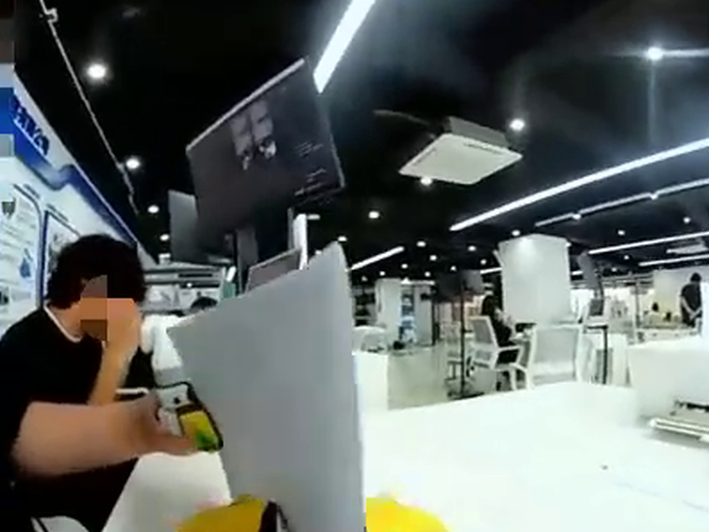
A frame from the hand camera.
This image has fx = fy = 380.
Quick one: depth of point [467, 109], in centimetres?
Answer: approximately 309.5 centimetres
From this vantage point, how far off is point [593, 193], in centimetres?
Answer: approximately 447.1 centimetres
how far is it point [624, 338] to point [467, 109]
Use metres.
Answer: approximately 2.984 metres
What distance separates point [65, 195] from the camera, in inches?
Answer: approximately 97.3 inches
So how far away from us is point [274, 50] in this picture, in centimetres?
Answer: approximately 232.9 centimetres
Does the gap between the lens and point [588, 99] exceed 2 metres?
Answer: yes
